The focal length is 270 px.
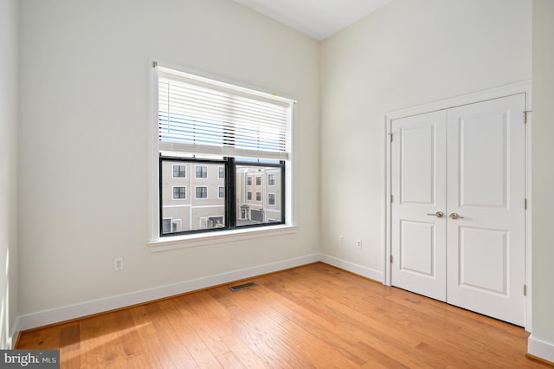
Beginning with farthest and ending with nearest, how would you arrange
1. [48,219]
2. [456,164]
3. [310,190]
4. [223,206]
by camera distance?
[310,190], [223,206], [456,164], [48,219]

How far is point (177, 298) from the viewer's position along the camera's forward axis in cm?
303

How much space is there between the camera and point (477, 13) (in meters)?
2.73

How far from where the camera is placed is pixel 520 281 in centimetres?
246

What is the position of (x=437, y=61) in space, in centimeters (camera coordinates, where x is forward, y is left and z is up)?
(304, -178, 136)

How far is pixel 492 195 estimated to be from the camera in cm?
262

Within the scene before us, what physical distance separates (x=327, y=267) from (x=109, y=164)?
322cm

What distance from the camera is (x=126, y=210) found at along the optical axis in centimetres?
278

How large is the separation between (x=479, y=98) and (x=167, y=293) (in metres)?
3.82

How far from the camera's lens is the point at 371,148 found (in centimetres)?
372

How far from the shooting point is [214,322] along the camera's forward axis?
252 cm

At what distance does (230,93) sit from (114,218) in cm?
199

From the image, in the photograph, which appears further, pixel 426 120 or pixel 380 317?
pixel 426 120

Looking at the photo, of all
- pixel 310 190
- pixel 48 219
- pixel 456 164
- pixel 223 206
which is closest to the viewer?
pixel 48 219

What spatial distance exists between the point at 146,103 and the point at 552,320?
3.97 m

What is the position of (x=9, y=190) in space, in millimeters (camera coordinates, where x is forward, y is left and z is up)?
(2051, 2001, -42)

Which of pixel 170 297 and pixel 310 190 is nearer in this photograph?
pixel 170 297

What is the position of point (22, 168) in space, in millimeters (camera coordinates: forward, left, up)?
(2303, 2138, 135)

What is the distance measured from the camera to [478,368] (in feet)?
6.27

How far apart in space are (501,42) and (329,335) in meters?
3.12

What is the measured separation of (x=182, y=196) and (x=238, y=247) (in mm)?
976

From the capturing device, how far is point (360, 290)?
333 cm
